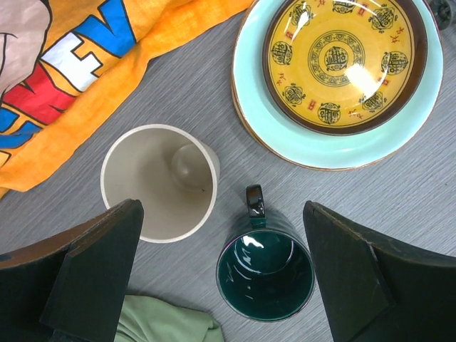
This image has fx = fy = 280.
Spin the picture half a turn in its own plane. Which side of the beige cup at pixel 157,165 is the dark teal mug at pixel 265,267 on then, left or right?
left
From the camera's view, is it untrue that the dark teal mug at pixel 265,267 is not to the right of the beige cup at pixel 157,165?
yes
